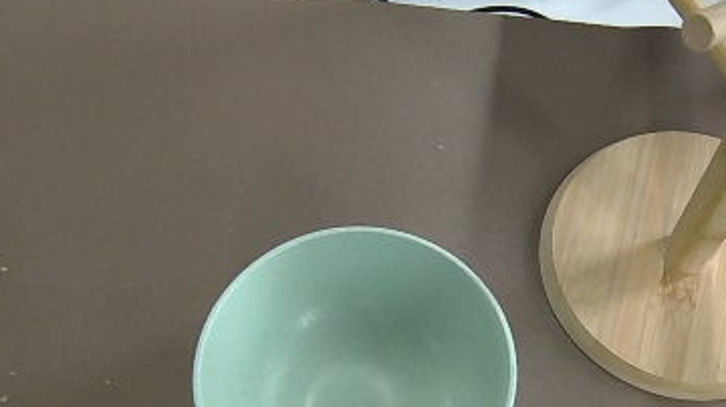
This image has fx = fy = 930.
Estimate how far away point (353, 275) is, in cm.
42.6
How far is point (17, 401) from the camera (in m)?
0.431
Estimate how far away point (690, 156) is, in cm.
50.0
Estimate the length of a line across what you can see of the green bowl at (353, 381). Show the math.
True size ≈ 13.3 cm
Edge pixels: (194, 377), (515, 377)
Apparent size = 515 − 194 = 321 px
